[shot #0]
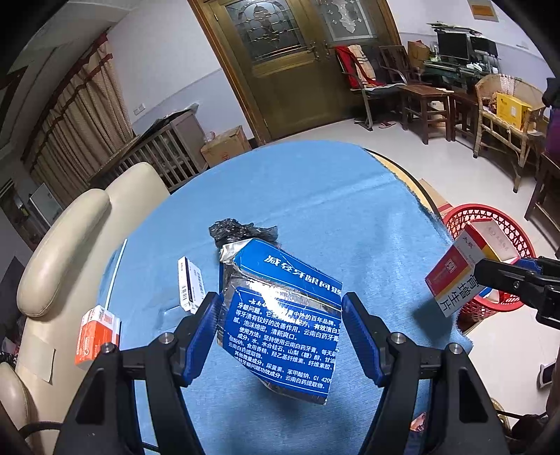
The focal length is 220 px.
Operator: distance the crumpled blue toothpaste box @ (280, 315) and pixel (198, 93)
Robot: 2707 millimeters
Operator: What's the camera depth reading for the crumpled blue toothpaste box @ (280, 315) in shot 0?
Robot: 108 millimeters
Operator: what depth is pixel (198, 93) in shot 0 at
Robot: 1943 millimeters
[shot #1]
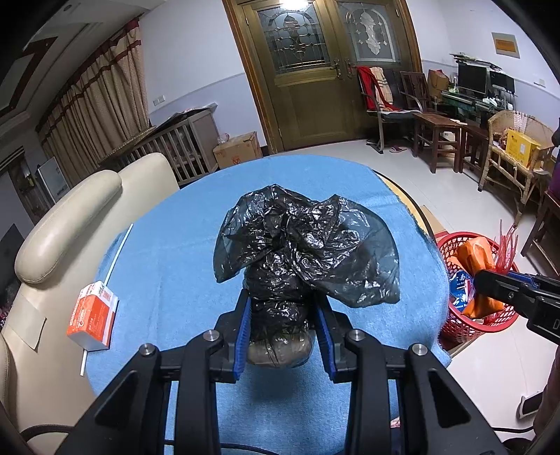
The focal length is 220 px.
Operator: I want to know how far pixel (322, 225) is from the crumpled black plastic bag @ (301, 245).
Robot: 16 millimeters
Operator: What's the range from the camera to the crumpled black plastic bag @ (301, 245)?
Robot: 108 millimeters
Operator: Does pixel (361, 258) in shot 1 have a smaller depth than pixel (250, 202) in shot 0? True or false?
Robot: true
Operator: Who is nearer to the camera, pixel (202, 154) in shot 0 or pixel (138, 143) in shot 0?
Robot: pixel (138, 143) in shot 0
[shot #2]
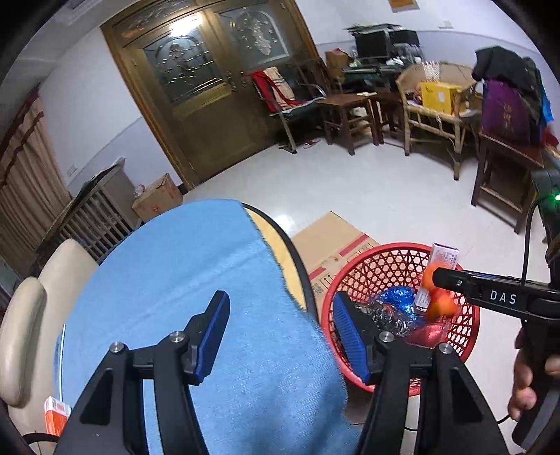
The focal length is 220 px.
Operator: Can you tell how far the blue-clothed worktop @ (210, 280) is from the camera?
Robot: 422 millimeters
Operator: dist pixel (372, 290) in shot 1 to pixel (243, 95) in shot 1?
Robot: 2674 millimeters
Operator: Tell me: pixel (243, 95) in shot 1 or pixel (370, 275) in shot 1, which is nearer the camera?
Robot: pixel (370, 275) in shot 1
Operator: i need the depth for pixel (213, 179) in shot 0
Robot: 677 millimeters
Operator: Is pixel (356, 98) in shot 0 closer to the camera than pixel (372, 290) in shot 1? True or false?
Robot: false
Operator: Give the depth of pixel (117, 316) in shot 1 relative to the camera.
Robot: 346 millimeters
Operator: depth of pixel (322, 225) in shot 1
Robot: 111 millimeters
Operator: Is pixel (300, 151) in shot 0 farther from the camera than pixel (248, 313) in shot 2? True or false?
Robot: true
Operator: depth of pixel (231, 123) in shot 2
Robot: 2249 millimeters
